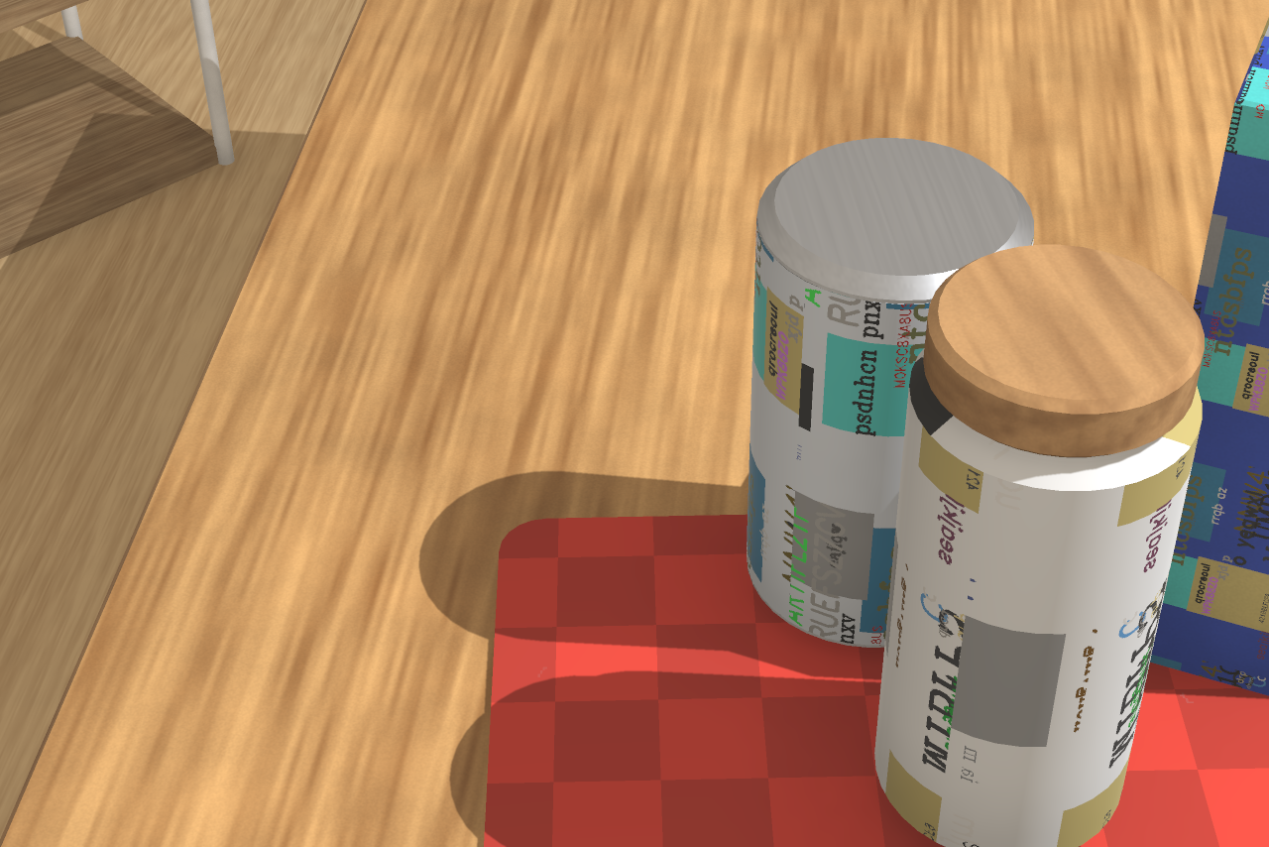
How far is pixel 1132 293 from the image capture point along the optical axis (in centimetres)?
42.9

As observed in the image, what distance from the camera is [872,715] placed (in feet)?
1.75

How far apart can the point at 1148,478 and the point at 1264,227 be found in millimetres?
74

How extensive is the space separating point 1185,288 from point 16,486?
3.776 ft

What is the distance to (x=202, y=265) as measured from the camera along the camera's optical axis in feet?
6.01

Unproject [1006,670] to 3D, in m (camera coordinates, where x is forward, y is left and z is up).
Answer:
(0.448, -0.080, -0.053)

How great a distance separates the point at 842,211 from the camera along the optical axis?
49.1cm

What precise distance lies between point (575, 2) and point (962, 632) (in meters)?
0.44

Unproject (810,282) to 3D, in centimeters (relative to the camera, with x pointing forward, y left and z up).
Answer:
(47.8, -4.1, 3.3)

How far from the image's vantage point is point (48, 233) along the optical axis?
6.118ft

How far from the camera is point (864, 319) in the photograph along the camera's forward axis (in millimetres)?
476

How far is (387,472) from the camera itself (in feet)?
2.00

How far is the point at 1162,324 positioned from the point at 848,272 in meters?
0.08

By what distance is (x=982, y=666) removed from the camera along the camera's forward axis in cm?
45.0

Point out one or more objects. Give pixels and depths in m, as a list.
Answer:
- can [851, 361]: 0.485 m

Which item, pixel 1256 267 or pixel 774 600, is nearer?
pixel 1256 267

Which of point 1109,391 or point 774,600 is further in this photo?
point 774,600

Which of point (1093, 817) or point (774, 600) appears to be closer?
point (1093, 817)
